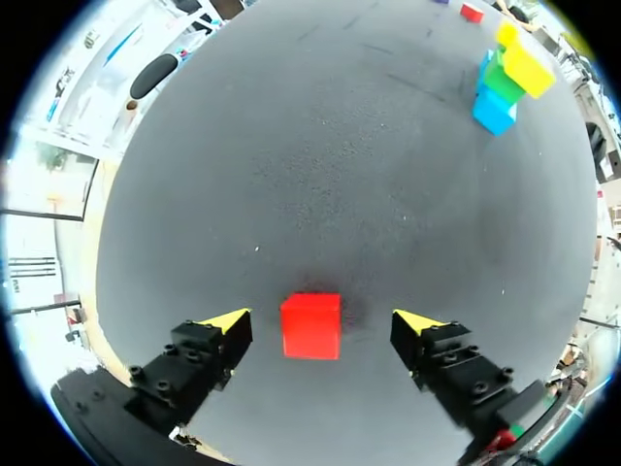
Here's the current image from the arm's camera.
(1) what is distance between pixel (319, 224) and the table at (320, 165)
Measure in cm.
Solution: approx. 4.0 centimeters
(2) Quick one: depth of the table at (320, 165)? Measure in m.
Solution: approx. 0.130 meters
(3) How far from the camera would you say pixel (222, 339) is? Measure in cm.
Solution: approx. 7.5 centimeters
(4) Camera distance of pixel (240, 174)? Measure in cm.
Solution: approx. 13.8 centimeters
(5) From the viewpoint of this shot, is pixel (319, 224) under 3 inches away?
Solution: no
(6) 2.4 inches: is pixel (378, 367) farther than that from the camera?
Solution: yes
